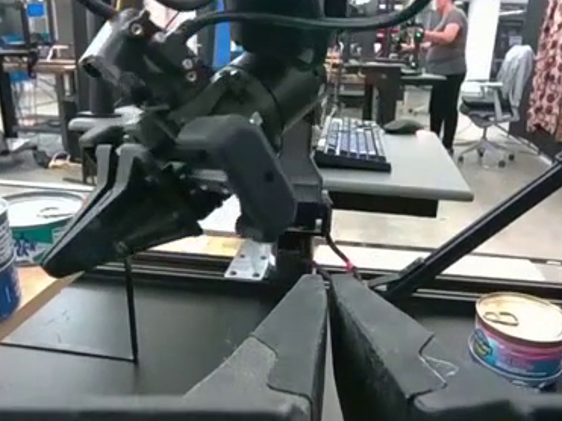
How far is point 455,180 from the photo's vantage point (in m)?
0.941

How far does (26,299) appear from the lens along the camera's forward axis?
0.321 m

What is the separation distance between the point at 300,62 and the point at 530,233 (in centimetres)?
287.8

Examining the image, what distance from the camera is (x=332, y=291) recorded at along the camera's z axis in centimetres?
9.5

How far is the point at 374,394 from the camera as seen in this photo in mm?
71

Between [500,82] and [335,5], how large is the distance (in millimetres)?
4459

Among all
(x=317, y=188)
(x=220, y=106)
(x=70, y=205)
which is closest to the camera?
(x=220, y=106)

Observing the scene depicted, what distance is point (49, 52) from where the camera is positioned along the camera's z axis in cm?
405.1

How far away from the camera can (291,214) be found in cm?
23.2

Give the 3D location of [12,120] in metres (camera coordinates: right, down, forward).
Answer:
(-2.144, -0.720, 3.903)

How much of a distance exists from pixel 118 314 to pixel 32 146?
3.844 m

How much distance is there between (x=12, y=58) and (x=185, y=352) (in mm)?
3965

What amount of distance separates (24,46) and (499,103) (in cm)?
391.4

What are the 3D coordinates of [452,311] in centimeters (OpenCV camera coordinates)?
(20.9, 12.3, 59.7)

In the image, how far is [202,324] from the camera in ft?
1.841

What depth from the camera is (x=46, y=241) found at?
1.202 ft

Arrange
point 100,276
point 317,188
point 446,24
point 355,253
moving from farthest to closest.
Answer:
point 446,24
point 355,253
point 100,276
point 317,188

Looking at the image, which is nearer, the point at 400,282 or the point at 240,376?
the point at 240,376

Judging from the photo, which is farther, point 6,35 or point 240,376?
point 6,35

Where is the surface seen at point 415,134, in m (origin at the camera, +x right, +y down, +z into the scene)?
(0.371, -0.211, 1.347)

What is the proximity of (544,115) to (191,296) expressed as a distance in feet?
13.763

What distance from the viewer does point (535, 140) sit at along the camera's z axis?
4162 millimetres
